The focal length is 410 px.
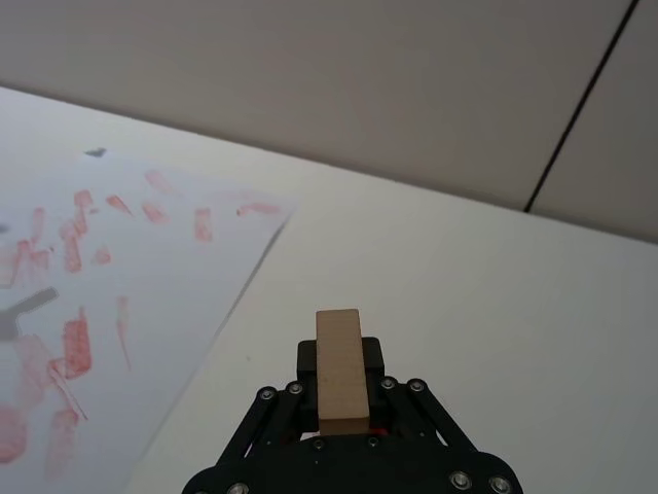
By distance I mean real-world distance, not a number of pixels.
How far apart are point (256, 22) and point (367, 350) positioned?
0.316 m

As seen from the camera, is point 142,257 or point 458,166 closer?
point 142,257

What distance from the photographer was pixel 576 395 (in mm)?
251

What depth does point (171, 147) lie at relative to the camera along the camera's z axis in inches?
15.68

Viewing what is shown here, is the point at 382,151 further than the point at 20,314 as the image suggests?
Yes

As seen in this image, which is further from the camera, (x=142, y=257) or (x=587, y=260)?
(x=587, y=260)

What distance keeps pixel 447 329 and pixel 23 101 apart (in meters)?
0.487

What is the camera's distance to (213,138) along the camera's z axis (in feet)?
1.383

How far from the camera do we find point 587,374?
0.864 feet

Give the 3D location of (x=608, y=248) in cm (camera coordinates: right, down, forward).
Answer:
(25.1, 0.1, 36.3)

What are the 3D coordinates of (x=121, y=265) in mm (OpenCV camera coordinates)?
(-149, 13, 286)

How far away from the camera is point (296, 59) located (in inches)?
14.24

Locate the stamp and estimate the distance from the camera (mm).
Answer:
(339, 372), 144 mm

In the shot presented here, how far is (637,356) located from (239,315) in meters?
0.276

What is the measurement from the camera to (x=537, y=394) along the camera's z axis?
0.817 ft

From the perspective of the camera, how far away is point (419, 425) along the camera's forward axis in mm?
123

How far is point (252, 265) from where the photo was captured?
0.301 metres

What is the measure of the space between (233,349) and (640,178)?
37.4 cm
